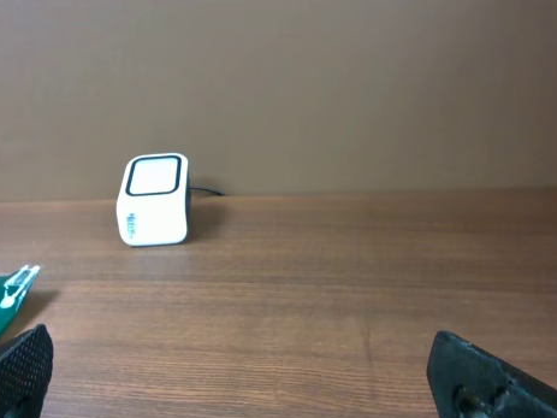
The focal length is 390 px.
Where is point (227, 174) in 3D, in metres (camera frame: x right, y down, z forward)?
(-0.083, -0.056, 0.628)

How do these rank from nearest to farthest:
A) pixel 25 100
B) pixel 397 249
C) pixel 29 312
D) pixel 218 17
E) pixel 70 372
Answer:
pixel 70 372, pixel 29 312, pixel 397 249, pixel 218 17, pixel 25 100

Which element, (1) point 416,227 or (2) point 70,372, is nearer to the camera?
(2) point 70,372

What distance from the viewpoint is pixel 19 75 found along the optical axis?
0.558m

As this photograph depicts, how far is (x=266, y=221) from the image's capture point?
1.838ft

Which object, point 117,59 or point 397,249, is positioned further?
point 117,59

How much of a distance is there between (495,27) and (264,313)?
473 millimetres

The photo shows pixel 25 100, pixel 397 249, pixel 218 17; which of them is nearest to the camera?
pixel 397 249

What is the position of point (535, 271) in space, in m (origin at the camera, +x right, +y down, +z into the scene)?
(0.272, 0.066, 0.440)

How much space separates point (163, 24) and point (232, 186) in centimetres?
26.0

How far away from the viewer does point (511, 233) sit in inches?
20.24

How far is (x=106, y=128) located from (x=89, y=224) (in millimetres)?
156

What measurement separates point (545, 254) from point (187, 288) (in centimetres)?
40.4

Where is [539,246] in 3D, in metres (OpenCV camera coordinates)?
(0.303, 0.043, 0.484)

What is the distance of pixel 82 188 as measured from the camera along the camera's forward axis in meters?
0.642

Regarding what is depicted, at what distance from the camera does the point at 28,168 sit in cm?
62.6

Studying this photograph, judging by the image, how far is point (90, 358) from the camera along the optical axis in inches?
13.01

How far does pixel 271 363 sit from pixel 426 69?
0.445 m

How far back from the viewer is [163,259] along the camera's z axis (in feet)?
1.552

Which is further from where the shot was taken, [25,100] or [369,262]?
[25,100]

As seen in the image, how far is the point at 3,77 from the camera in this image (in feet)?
1.835

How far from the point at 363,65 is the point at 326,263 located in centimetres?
28.5

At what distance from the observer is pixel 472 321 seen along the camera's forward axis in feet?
1.219
